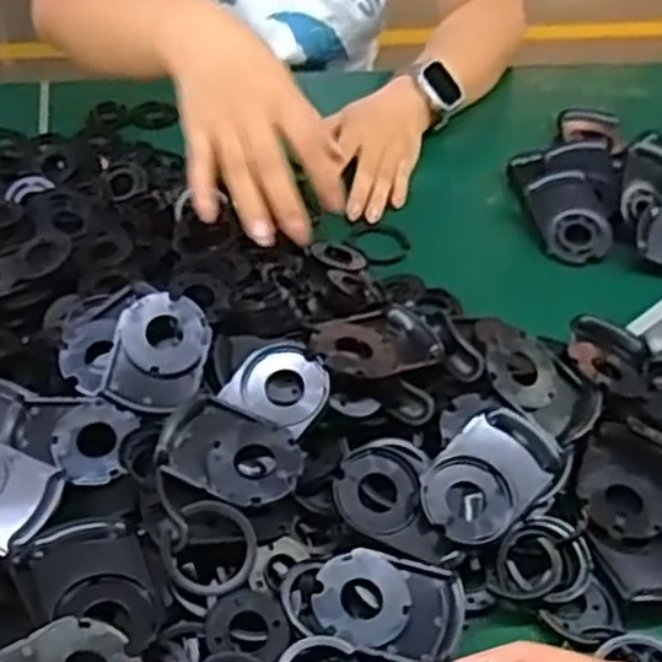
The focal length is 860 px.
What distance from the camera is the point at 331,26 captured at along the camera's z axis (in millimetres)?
1004

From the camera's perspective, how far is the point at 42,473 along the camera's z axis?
0.471 m

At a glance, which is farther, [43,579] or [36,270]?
[36,270]

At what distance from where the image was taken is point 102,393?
1.693 feet

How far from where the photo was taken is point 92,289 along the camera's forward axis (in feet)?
1.902

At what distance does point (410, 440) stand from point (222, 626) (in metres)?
0.170

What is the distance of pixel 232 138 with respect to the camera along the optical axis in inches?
21.71

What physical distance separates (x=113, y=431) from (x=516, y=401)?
9.68 inches

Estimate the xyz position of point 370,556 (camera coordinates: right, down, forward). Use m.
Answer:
(0.021, 0.125, 0.458)

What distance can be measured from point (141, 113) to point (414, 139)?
0.258 meters

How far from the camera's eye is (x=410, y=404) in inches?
20.47

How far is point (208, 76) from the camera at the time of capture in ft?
1.860

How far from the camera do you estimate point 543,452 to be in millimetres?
502

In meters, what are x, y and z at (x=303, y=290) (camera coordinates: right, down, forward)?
(-0.021, -0.025, 0.640)

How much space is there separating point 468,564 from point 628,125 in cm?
65.5

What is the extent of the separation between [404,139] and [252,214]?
29.2 cm

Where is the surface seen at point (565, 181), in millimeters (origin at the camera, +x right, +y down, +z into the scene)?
(191, -116, 764)

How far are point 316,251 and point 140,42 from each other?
0.190 metres

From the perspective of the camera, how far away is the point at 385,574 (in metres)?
0.455
